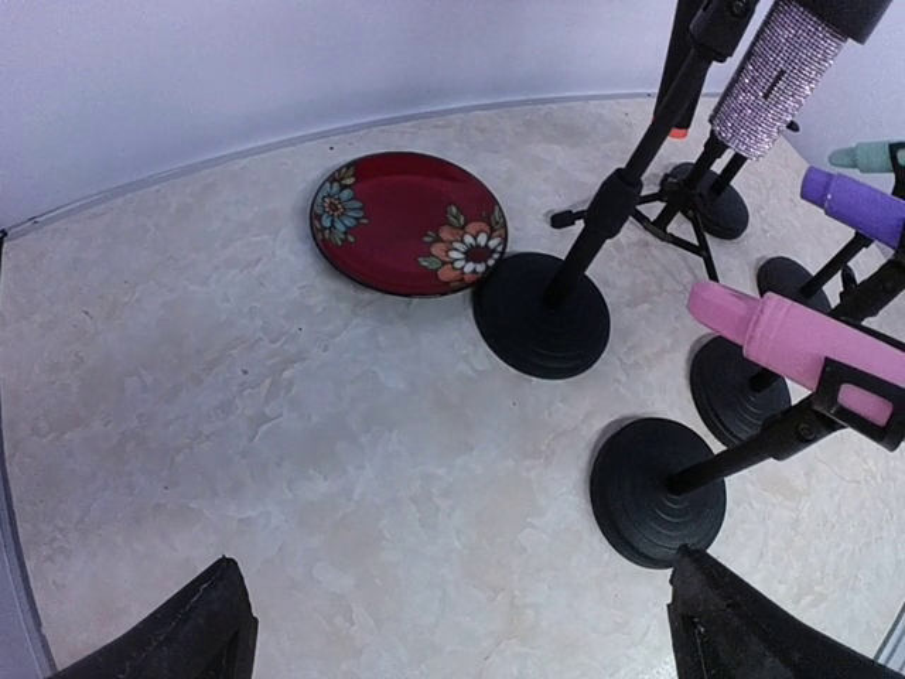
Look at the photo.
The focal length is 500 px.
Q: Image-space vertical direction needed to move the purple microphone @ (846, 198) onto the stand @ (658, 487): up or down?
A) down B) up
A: A
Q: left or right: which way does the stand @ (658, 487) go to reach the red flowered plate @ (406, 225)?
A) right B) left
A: B
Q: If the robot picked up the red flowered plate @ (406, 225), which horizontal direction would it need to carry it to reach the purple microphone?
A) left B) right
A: B
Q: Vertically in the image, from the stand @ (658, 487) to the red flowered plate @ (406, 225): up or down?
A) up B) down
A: A
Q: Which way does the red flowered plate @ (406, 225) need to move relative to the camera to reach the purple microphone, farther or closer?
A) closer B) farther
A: A
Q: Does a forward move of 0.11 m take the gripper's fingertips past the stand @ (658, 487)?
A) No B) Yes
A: A
